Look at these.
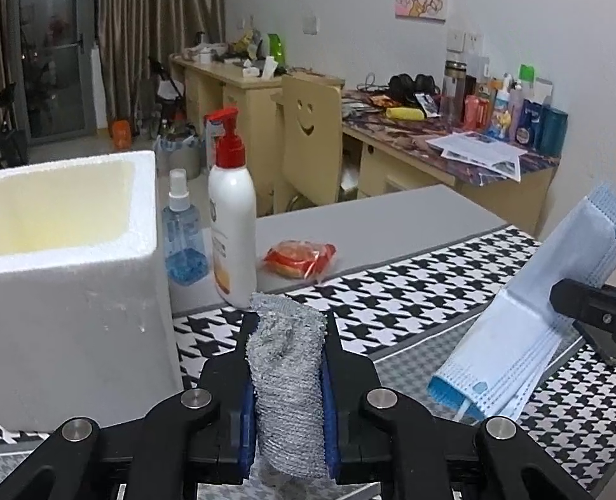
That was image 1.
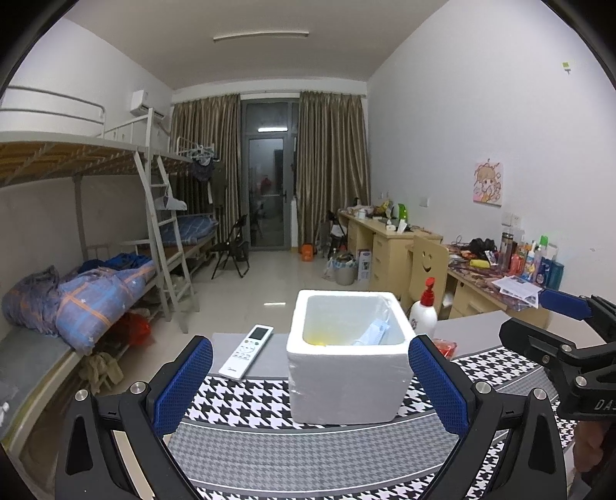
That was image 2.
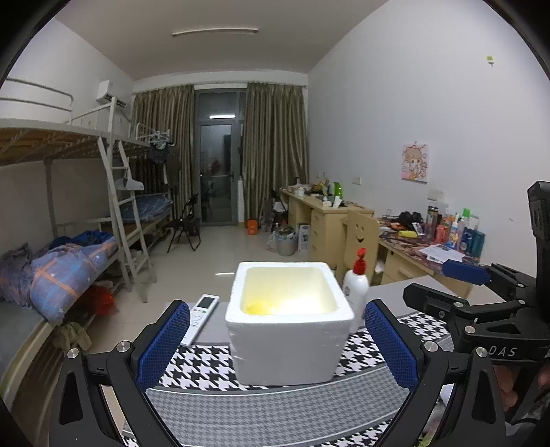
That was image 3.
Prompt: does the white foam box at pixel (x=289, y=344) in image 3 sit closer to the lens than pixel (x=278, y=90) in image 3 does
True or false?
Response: true

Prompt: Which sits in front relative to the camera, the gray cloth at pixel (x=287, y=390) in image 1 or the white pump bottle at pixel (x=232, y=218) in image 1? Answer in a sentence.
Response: The gray cloth is closest.

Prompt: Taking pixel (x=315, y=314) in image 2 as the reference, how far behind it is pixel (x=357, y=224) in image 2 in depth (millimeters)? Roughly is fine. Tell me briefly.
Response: Around 2305 mm deeper.

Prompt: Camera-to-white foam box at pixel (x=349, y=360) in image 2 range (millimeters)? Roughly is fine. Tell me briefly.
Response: 266 mm.

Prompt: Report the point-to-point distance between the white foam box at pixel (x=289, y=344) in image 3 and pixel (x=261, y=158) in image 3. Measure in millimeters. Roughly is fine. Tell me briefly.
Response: About 3658 mm apart.

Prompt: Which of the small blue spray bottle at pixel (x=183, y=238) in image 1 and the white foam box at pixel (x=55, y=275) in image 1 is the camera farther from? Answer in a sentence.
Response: That would be the small blue spray bottle.

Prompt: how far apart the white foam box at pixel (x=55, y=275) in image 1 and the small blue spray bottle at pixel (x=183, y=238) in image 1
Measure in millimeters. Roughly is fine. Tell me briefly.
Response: Best guess: 225 mm.

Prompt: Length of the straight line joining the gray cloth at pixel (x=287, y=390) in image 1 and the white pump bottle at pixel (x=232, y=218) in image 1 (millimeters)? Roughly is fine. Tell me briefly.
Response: Looks like 267 mm.

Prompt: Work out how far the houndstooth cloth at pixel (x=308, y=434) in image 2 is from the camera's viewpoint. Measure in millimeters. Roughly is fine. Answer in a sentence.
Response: It's 300 mm away.

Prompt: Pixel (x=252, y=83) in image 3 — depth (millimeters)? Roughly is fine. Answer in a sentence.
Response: That's 3073 mm.

